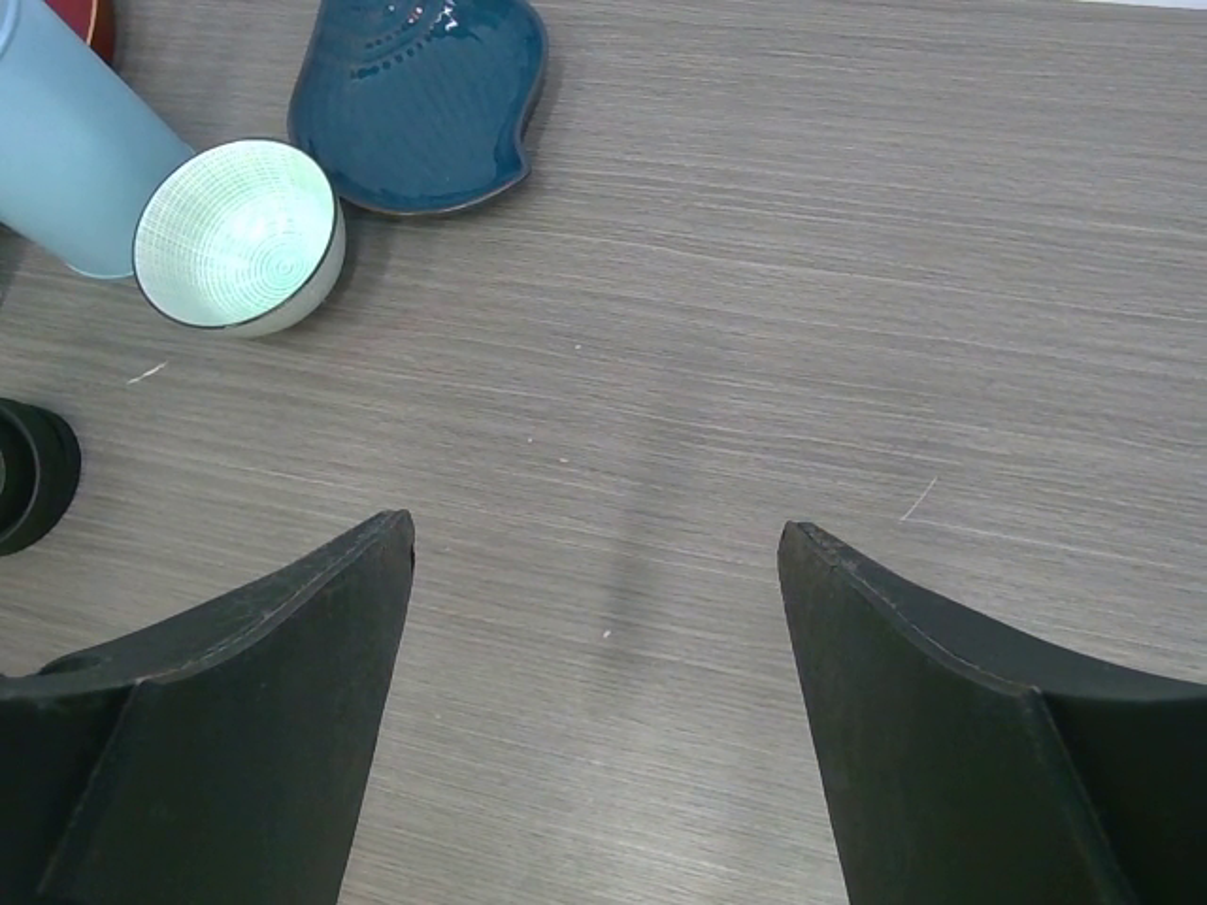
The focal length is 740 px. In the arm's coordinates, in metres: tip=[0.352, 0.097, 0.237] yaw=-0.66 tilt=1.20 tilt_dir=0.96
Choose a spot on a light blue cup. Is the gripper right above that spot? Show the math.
Light blue cup: at (89, 151)
Spot straight below the gripper: (655, 634)
Error right in the picture ≈ -0.286 m
Error up in the picture ≈ 0.236 m
Picture right, in the arm's axes = (cos(yaw), sin(yaw)) = (cos(-0.66), sin(-0.66)) = (0.790, -0.613)
Picture up, in the arm's axes = (-sin(yaw), cos(yaw)) = (0.613, 0.790)
Move = error right × picture right + error up × picture up = -0.286 × (0.790, -0.613) + 0.236 × (0.613, 0.790) = (-0.081, 0.362) m
Goal = tip + move = (0.352, 0.097) + (-0.081, 0.362) = (0.271, 0.459) m
Distance to move = √((-0.081)² + 0.362²) = 0.371 m
Lined up (within 0.02 m)? 0.371 ≥ 0.02, so no
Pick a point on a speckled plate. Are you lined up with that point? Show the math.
Speckled plate: at (417, 93)
Spot straight below the gripper: (655, 634)
Error right in the picture ≈ -0.138 m
Error up in the picture ≈ 0.315 m
Picture right, in the arm's axes = (cos(yaw), sin(yaw)) = (cos(-0.66), sin(-0.66)) = (0.790, -0.613)
Picture up, in the arm's axes = (-sin(yaw), cos(yaw)) = (0.613, 0.790)
Move = error right × picture right + error up × picture up = -0.138 × (0.790, -0.613) + 0.315 × (0.613, 0.790) = (0.084, 0.333) m
Goal = tip + move = (0.352, 0.097) + (0.084, 0.333) = (0.436, 0.430) m
Distance to move = √(0.084² + 0.333²) = 0.343 m
Lined up (within 0.02 m)? 0.343 ≥ 0.02, so no
